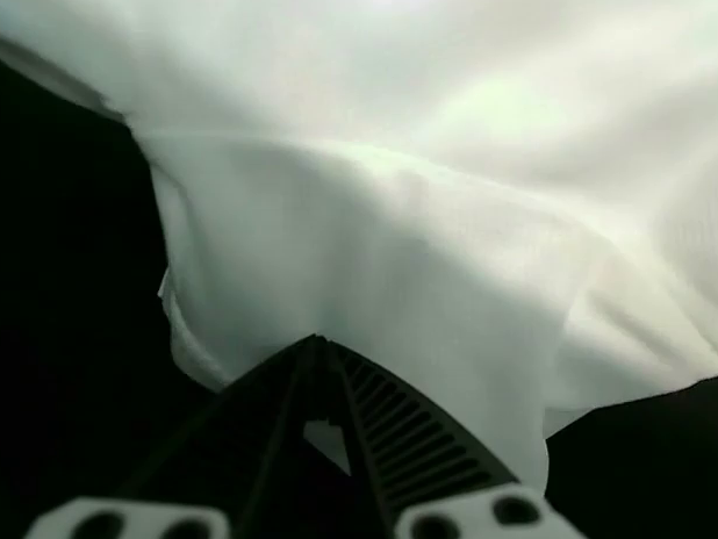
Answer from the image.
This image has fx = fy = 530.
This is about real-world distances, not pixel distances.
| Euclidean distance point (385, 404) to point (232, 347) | 0.061 m |
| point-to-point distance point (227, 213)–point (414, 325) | 0.060 m |
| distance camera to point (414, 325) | 0.149 m |
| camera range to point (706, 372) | 0.153 m |
